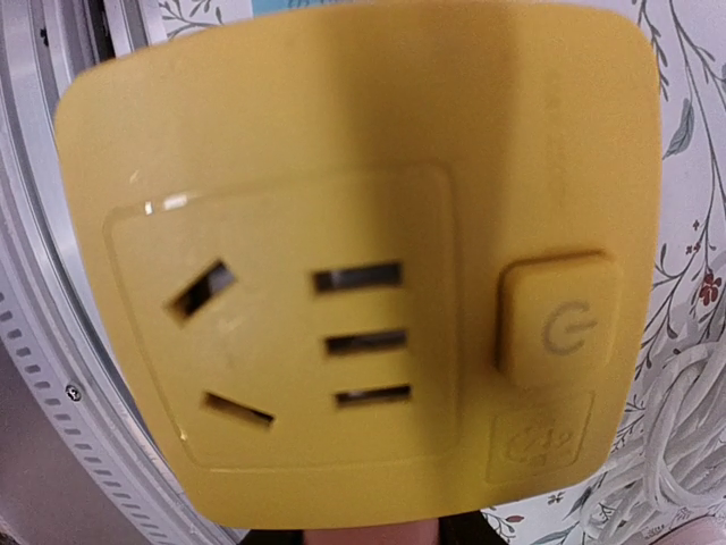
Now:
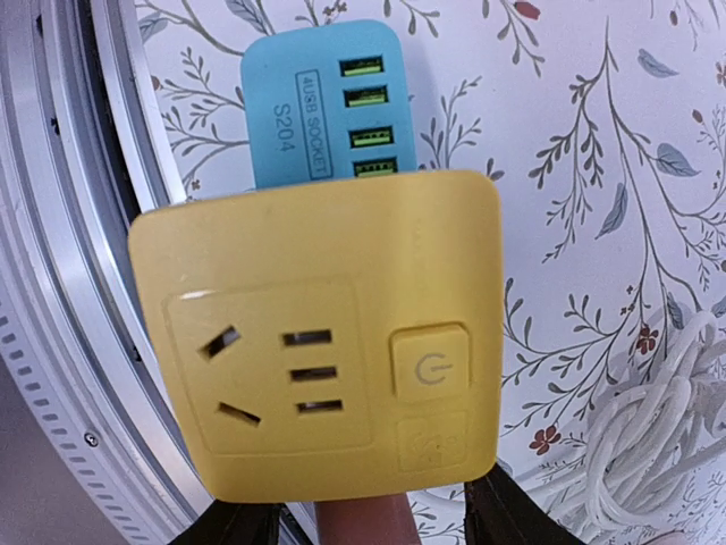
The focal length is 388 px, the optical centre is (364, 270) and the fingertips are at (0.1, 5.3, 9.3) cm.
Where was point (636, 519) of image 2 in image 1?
[692, 500]
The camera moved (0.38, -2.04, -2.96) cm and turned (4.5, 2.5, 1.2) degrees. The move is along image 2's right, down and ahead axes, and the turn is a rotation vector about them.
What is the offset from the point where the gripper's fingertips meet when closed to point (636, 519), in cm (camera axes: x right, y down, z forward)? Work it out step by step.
Match in image 1: (692, 500)
Lens distortion: too large to triangulate
Depth by eye ≈ 13.0 cm
Right of the camera ≈ 13.4 cm
Down from the camera ≈ 12.2 cm
Offset = (right, down, depth) - fingertips = (13.4, 12.2, 13.0) - (0.1, 5.3, 9.3) = (13.3, 6.9, 3.7) cm
Between the fingers? no
